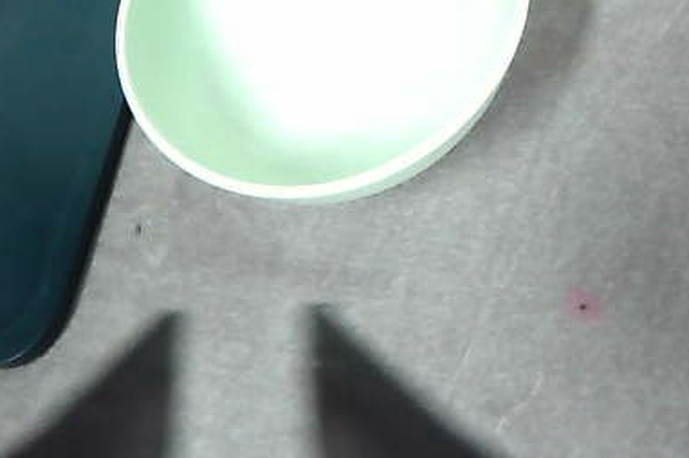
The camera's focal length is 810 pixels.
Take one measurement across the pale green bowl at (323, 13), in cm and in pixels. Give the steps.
Physical size ≈ 13.5 cm
Edges: (119, 12), (525, 12)
Size in pixels = 525 − 119 = 406 px
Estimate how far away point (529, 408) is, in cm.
24.8
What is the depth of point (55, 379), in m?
0.301
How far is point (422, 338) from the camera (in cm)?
26.5
